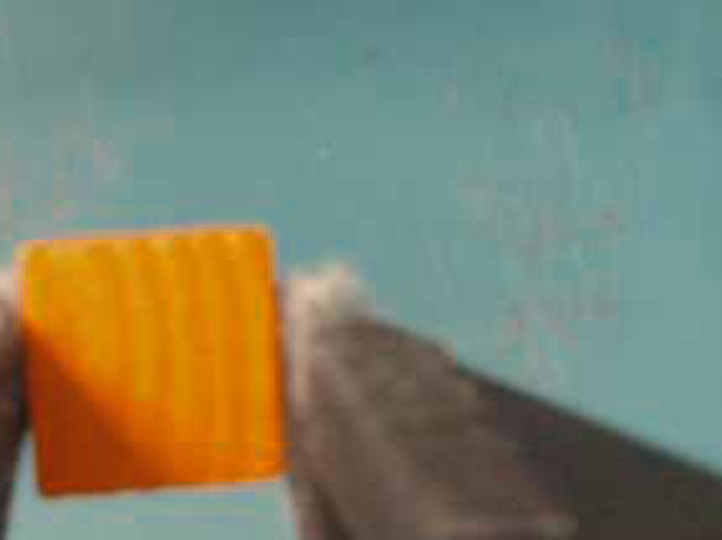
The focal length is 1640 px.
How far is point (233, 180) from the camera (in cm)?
28.5
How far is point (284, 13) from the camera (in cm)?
28.7
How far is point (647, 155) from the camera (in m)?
0.291
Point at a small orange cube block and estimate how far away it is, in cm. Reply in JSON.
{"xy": [150, 326], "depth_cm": 15.0}
